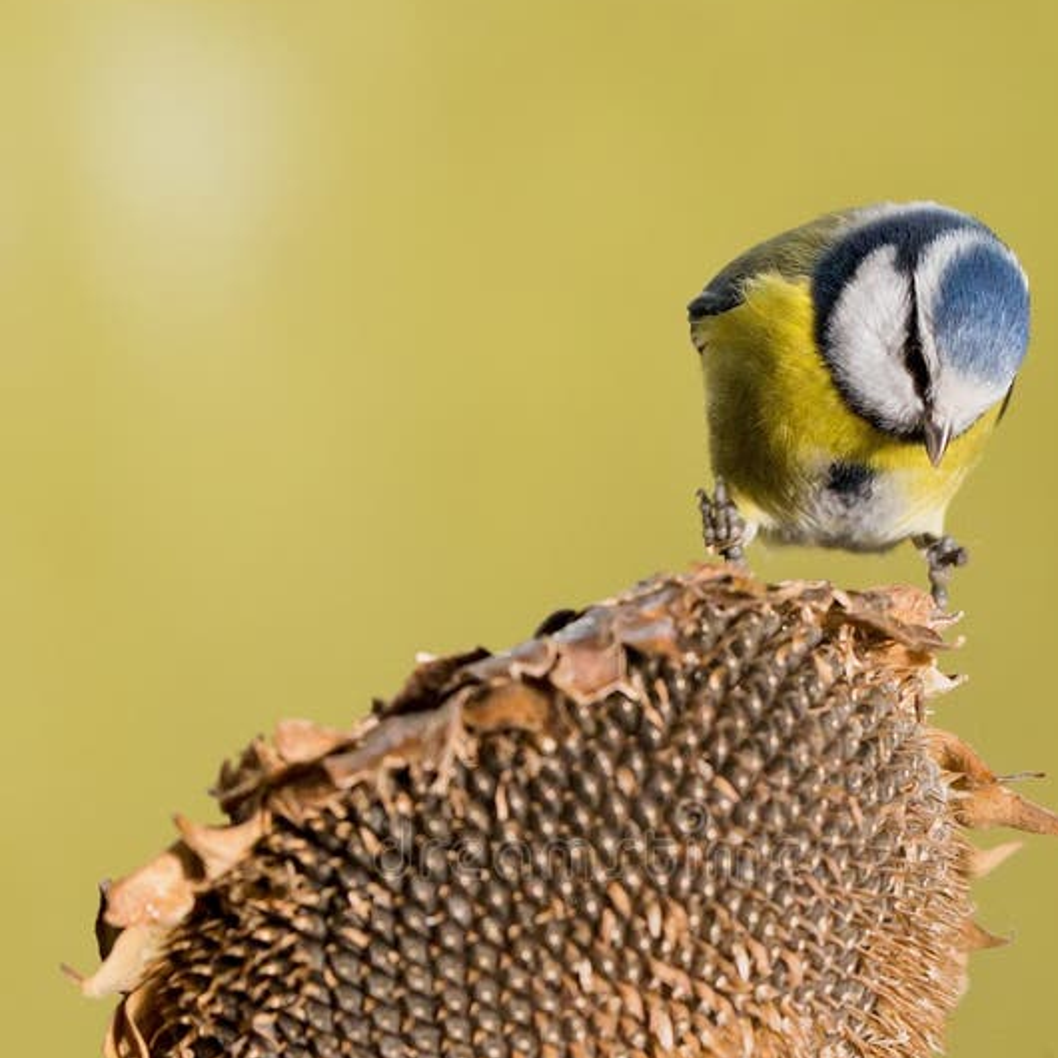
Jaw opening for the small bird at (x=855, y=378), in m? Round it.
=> About 0.05 metres, judging by the image.
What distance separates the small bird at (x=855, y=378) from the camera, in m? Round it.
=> That's 0.38 metres.
